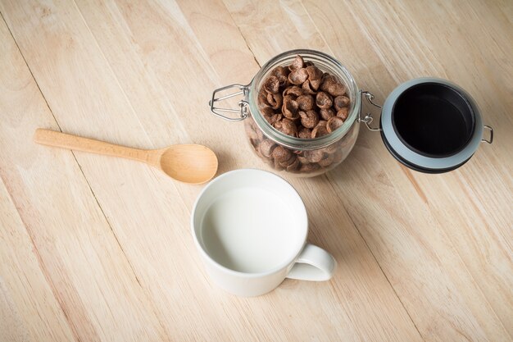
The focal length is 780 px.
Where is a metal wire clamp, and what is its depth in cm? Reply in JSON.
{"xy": [241, 102], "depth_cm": 68.2}
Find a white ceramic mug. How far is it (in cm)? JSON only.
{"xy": [255, 233], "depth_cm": 67.4}
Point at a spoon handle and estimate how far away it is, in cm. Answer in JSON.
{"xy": [88, 145], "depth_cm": 71.6}
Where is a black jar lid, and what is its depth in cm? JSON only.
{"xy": [431, 125], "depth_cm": 66.2}
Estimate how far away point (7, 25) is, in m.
0.76
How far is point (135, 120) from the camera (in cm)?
73.5
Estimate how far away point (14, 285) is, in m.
0.70
